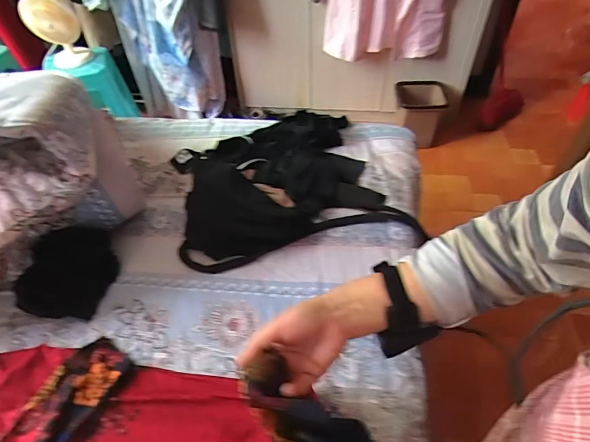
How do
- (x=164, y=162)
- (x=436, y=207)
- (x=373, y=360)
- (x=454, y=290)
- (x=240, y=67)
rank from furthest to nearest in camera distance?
(x=240, y=67)
(x=436, y=207)
(x=164, y=162)
(x=373, y=360)
(x=454, y=290)

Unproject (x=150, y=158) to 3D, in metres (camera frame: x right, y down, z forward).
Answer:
(-0.427, -0.184, 1.151)

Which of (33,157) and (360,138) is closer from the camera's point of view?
(33,157)

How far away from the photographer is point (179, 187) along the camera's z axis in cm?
105.0

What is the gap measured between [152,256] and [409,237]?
600mm

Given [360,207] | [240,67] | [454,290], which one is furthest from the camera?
[240,67]

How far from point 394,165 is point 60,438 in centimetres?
94.2

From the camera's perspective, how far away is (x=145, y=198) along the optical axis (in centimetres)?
99.5

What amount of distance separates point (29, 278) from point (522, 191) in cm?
179.5

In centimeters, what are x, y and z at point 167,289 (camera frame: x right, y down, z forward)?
(-27.9, 15.1, 84.4)

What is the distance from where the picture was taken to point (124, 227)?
95.1 centimetres

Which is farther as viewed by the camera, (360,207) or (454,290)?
(360,207)

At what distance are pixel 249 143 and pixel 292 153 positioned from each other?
124 millimetres

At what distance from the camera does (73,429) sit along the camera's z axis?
2.087ft

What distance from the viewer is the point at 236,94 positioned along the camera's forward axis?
218.6 centimetres

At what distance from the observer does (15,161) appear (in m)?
0.72

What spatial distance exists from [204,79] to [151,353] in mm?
1460

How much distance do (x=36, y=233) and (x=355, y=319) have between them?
698mm

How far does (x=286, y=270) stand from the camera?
2.859 feet

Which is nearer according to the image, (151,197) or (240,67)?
(151,197)

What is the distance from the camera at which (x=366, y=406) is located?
2.223ft

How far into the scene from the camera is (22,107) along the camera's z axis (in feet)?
2.19

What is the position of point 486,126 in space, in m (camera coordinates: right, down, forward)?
(0.939, -0.459, 1.941)
